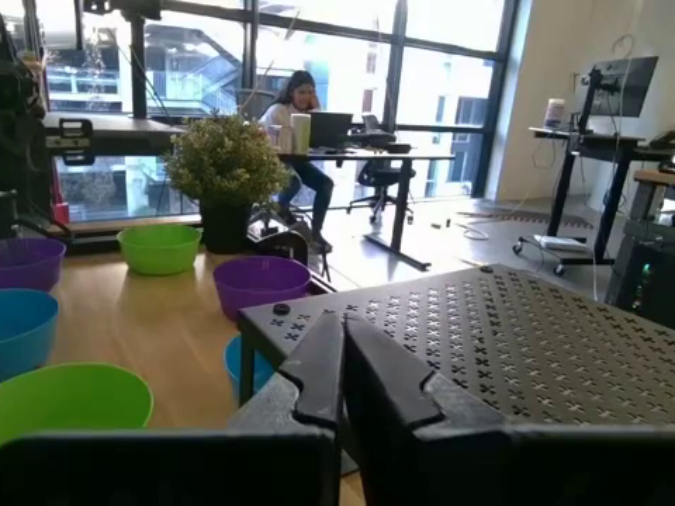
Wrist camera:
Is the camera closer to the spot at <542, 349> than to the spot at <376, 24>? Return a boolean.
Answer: true
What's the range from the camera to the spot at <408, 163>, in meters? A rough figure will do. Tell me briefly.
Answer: Around 3.4 m.
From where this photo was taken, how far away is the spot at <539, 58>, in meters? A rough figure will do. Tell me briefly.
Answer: Depth: 5.1 m.
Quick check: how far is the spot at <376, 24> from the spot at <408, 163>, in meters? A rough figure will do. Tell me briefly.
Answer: Looks like 1.7 m.
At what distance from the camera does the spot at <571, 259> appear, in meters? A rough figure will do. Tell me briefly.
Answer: The camera is 3.5 m from the spot at <571, 259>.
